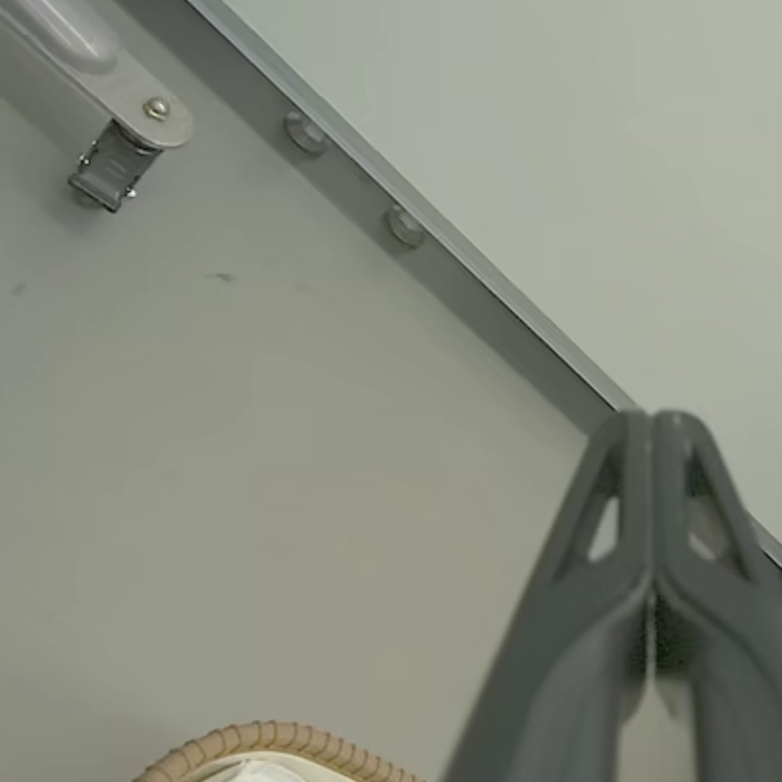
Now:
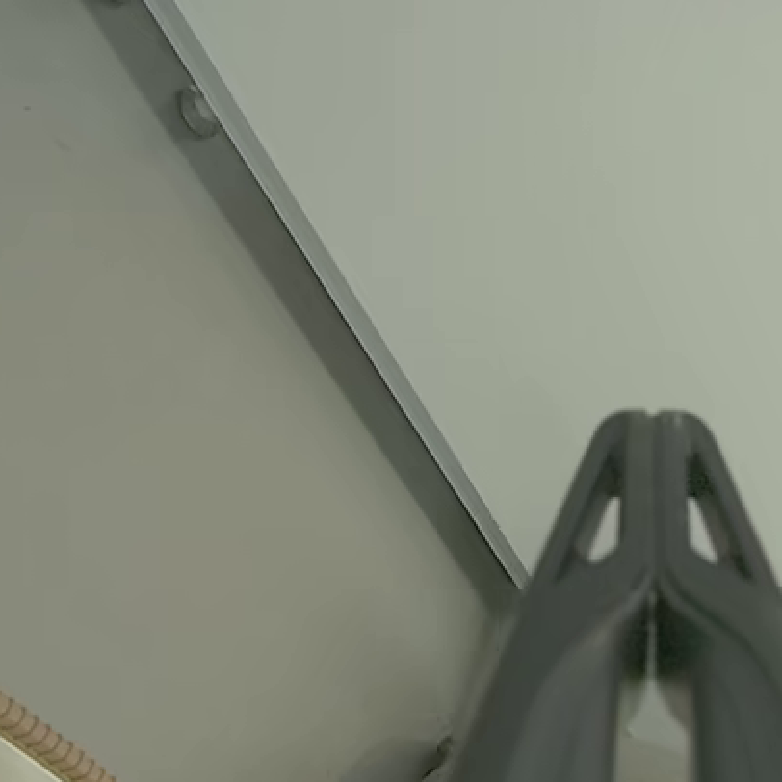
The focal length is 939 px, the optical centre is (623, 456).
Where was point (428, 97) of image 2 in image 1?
[595, 137]
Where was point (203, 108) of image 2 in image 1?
[409, 222]
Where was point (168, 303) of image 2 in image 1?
[420, 396]
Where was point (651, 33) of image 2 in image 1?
out of view
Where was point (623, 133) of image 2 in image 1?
out of view
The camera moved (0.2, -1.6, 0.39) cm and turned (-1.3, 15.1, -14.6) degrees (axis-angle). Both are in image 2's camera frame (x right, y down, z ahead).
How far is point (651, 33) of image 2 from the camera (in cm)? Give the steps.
In image 1: out of view, so can't triangulate
Depth ≈ 60.4 cm
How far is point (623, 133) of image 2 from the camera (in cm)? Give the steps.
In image 1: out of view, so can't triangulate
Depth ≈ 64.5 cm
